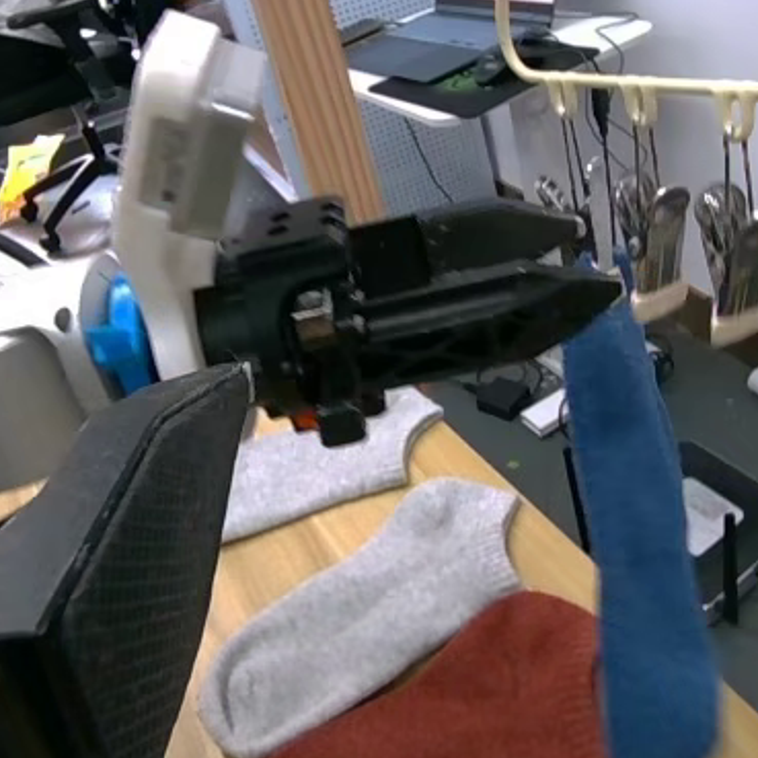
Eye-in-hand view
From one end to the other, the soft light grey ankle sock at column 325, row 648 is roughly 18.0 cm.
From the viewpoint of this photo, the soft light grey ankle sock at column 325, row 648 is 37.4 cm away.
